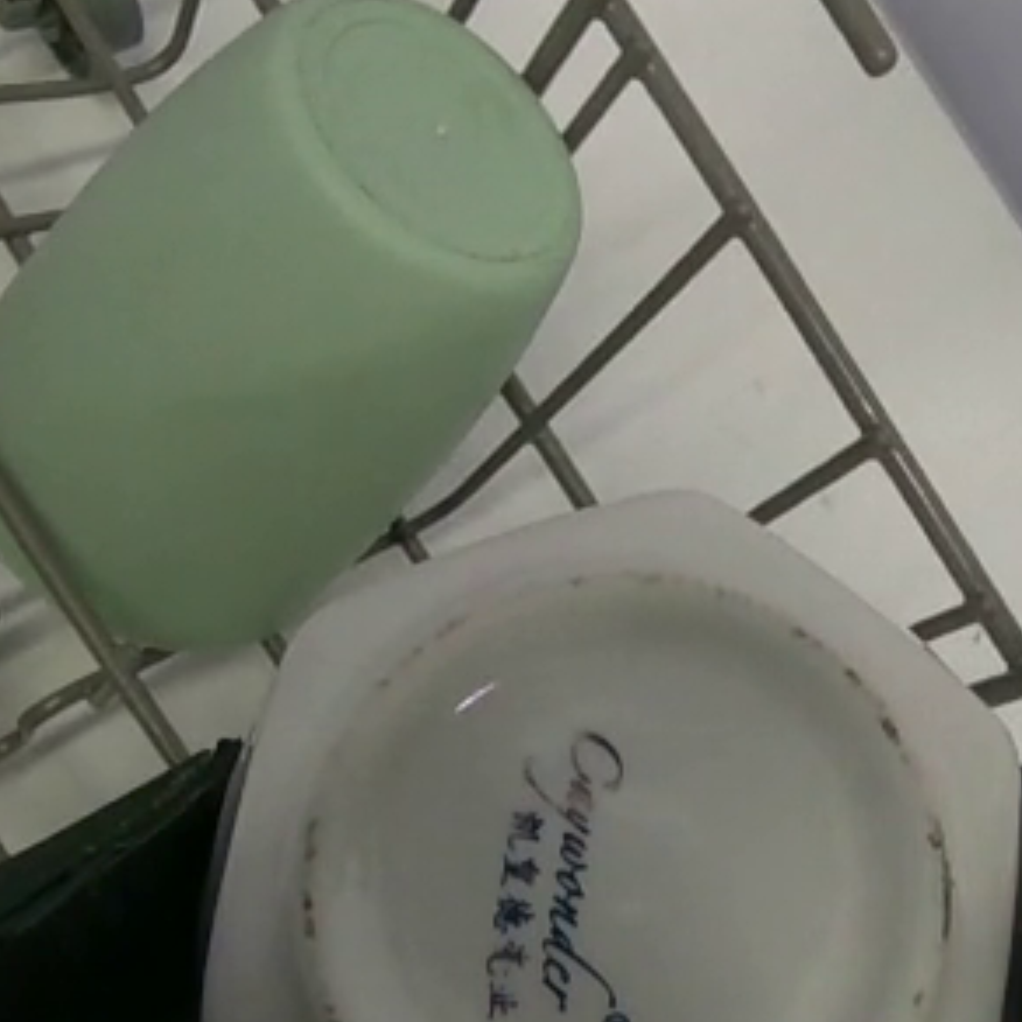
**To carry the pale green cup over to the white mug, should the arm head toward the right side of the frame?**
Yes.

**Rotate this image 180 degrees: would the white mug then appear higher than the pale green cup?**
Yes.

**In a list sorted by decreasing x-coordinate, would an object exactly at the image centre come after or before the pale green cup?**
Before.

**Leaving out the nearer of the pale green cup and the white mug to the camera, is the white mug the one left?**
No.

